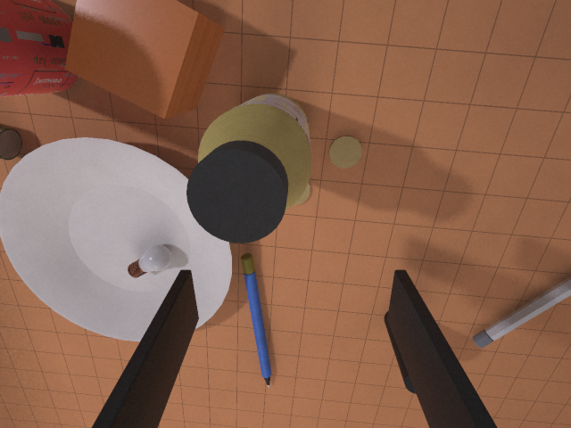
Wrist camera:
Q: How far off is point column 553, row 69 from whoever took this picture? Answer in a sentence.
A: In this image, the depth of point column 553, row 69 is roughly 18.1 cm.
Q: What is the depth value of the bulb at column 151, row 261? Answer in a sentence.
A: The range from the camera to the bulb at column 151, row 261 is 22.4 cm.
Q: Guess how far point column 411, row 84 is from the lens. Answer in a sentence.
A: The z-distance from the camera to point column 411, row 84 is 18.8 cm.
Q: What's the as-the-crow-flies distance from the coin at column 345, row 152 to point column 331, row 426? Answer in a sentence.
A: In the real scene, the coin at column 345, row 152 and point column 331, row 426 are separated by 28.8 cm, point to point.
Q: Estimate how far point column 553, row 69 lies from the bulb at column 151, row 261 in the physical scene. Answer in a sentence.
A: A string stretched from the bulb at column 151, row 261 to point column 553, row 69 would measure 28.1 cm.
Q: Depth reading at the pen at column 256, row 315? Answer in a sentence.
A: The scene depth at the pen at column 256, row 315 is 25.6 cm.
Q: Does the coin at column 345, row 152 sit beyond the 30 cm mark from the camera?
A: No.
